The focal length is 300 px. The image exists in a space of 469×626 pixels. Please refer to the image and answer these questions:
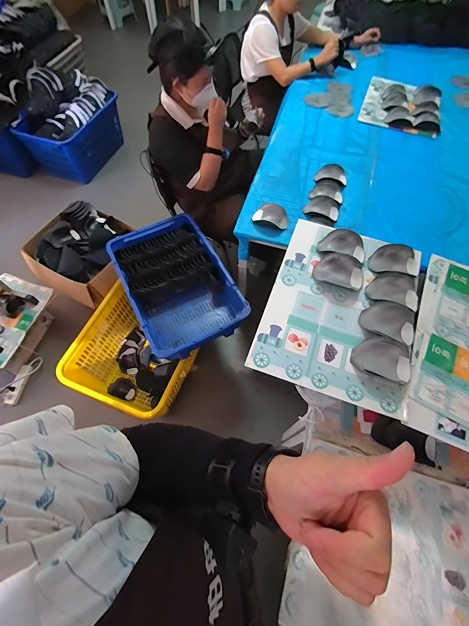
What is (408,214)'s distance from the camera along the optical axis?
1254mm

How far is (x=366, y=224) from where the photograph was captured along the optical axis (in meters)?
1.205

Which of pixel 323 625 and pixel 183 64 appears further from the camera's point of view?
pixel 183 64

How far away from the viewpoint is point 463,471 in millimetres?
790

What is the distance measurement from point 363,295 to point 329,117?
127.0 cm

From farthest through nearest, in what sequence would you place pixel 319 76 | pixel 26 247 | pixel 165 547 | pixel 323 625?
1. pixel 319 76
2. pixel 26 247
3. pixel 323 625
4. pixel 165 547

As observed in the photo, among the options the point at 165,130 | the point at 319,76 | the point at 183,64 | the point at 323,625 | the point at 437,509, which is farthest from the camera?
the point at 319,76

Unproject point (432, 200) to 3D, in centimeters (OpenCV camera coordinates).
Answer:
(86.4, -49.1, 130.2)

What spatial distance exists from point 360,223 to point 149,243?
953 mm

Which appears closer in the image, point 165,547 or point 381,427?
point 165,547

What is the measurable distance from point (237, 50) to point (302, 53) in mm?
452

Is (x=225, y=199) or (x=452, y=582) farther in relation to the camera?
(x=225, y=199)

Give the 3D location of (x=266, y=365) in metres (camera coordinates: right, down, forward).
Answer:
(0.079, 0.132, 0.742)

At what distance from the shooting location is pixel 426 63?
6.244ft

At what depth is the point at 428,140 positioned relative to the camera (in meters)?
1.488

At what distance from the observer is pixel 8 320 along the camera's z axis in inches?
62.01

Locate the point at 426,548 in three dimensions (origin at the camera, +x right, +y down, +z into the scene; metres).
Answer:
(0.466, 0.569, 0.722)

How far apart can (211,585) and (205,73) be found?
1.456 meters

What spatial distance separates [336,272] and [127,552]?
0.784 meters

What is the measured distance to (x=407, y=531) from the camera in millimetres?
735

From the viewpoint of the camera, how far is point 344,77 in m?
1.788

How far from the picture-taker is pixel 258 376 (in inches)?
67.29

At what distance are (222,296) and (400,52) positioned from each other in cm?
207.8
